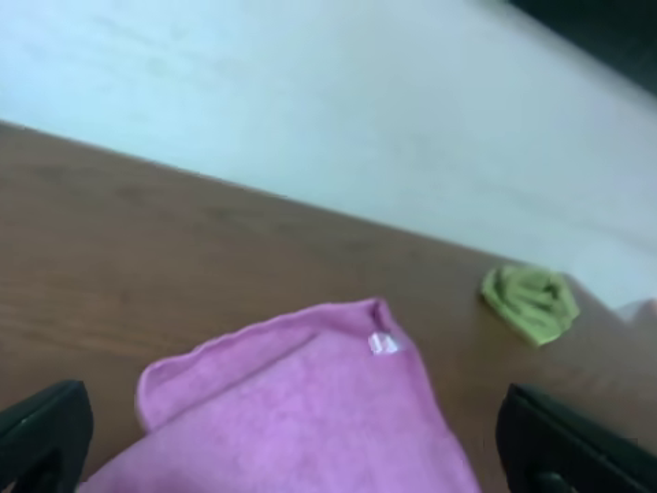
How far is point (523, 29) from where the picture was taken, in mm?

686

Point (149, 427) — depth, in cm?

28.1

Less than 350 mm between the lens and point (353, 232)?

no

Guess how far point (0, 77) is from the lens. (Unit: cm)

49.2

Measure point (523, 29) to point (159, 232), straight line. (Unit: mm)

606

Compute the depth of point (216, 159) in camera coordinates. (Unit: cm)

63.9

